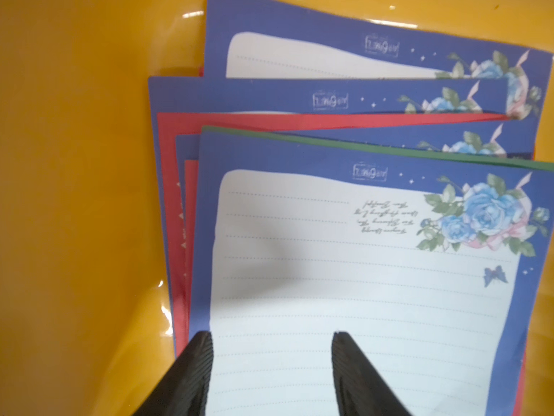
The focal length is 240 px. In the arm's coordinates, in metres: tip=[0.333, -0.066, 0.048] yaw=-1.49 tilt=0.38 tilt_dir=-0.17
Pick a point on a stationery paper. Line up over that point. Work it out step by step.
Stationery paper: pixel (386, 244)
Spot straight below the gripper: (263, 301)
Offset right in the image ≈ 0.062 m
Offset up in the image ≈ 0.029 m
Image right, in the arm's axes = (cos(yaw), sin(yaw)) = (cos(-1.49), sin(-1.49)) = (0.081, -0.997)
Image up, in the arm's axes = (-sin(yaw), cos(yaw)) = (0.997, 0.081)
Move = offset right × image right + offset up × image up = 0.062 × (0.081, -0.997) + 0.029 × (0.997, 0.081) = (0.034, -0.059) m
Goal = tip + move = (0.333, -0.066) + (0.034, -0.059) = (0.367, -0.125) m
Distance to move = √(0.034² + (-0.059)²) = 0.068 m
Lined up before the move (within 0.02 m)? 0.068 ≥ 0.02, so no
